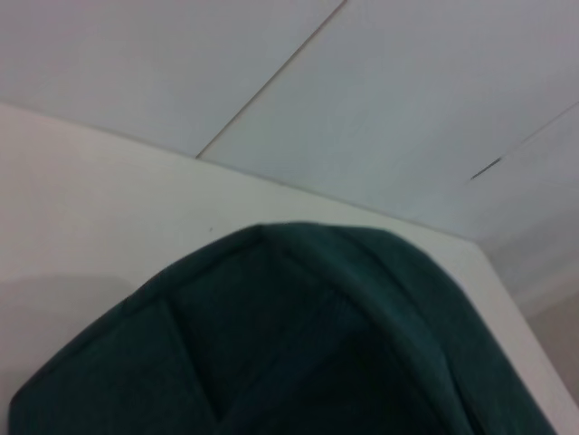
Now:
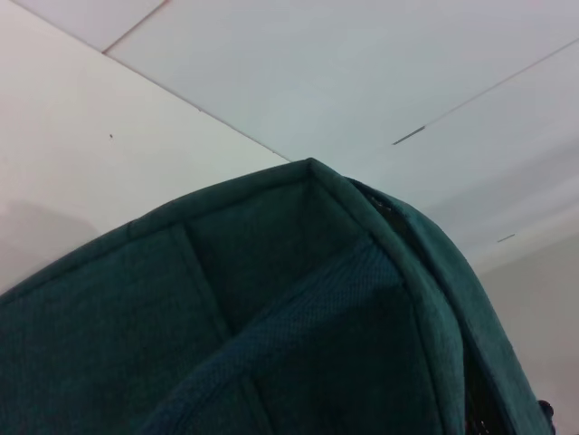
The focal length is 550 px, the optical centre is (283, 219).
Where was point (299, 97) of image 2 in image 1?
[370, 157]
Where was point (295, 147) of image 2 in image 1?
[374, 198]
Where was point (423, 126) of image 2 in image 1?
[498, 159]
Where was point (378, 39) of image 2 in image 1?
[435, 98]
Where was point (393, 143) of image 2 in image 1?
[470, 179]
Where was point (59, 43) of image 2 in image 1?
[162, 159]
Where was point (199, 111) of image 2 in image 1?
[282, 184]
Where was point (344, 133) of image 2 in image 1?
[419, 179]
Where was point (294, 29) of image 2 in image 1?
[355, 107]
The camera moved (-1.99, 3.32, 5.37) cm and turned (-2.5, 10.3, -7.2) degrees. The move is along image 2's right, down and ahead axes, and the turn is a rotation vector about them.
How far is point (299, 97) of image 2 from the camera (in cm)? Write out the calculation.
Match in image 1: (370, 157)
Lens distortion: small
Corrected for the turn = (370, 157) rotated by (2.5, -10.3, 7.2) degrees = (279, 139)
Parallax in y = 139 - 97 = 42 px
Pixels from centre = 139 - 219 = -80 px
Depth = (focal length × move down - pixels from centre × move ahead) / parallax = (550 × 3.32 - (-80) × 5.37) / 42 = (1826 - (-429.6)) / 42 = 2255.6 / 42 = 53.7 cm
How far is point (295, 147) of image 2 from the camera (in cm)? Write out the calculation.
Match in image 1: (374, 198)
Lens distortion: small
Corrected for the turn = (374, 198) rotated by (2.5, -10.3, 7.2) degrees = (278, 180)
Parallax in y = 180 - 147 = 33 px
Pixels from centre = 180 - 219 = -39 px
Depth = (focal length × move down - pixels from centre × move ahead) / parallax = (550 × 3.32 - (-39) × 5.37) / 33 = (1826 - (-209.43)) / 33 = 2035.43 / 33 = 61.7 cm
